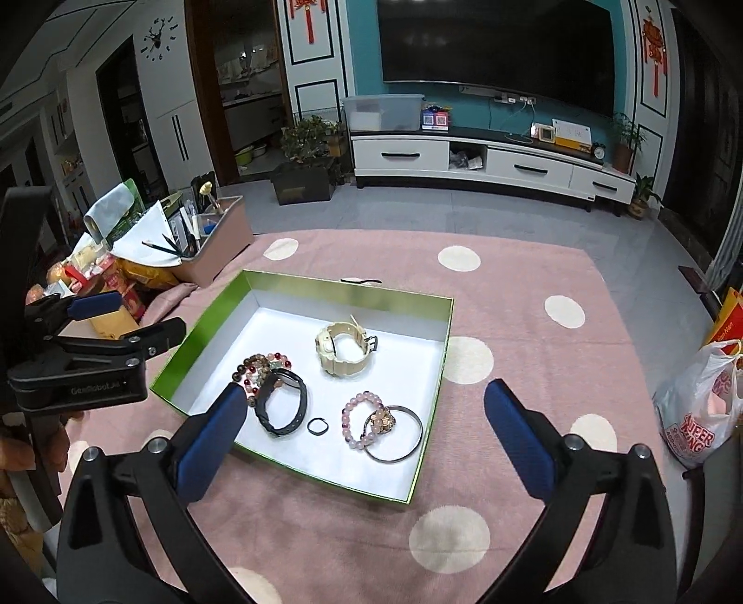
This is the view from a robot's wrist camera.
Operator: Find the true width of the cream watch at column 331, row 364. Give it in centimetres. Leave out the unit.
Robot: 6
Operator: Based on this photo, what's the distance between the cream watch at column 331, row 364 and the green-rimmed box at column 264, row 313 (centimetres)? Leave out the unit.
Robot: 16
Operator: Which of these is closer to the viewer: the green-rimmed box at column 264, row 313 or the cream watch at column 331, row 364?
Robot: cream watch
